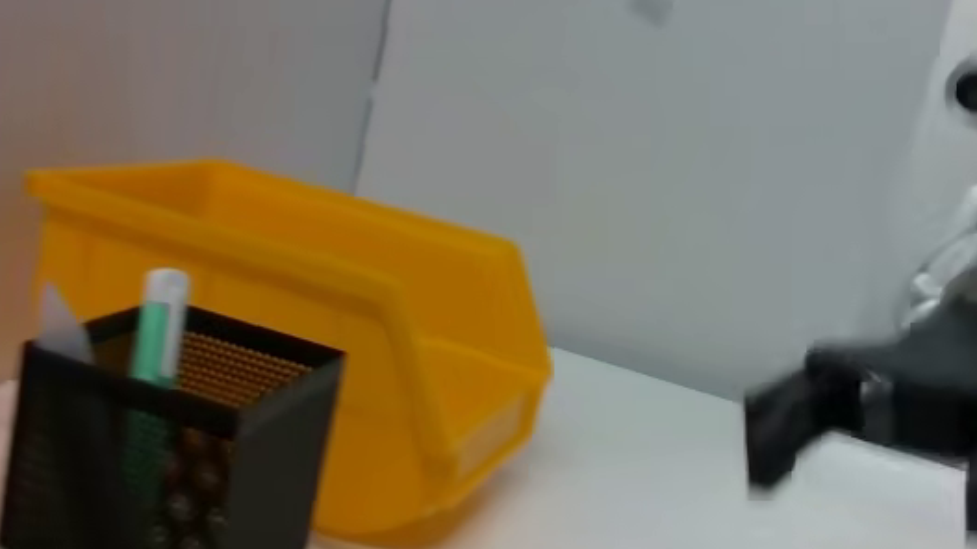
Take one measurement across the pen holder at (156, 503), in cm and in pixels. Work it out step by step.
Actual size ≈ 9.8 cm
Edge pixels: (7, 451), (312, 515)
Apparent size = √((312 - 7)² + (515 - 451)²) = 312 px
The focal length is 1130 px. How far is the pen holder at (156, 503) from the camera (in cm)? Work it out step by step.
Distance = focal length · actual size / apparent size = 1130 · 9.8 / 312 = 35.5 cm
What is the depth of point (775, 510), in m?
0.628
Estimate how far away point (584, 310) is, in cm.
87.8
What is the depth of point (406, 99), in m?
0.885
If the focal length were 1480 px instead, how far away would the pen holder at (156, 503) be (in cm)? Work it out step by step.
Distance = focal length · actual size / apparent size = 1480 · 9.8 / 312 = 46.5 cm
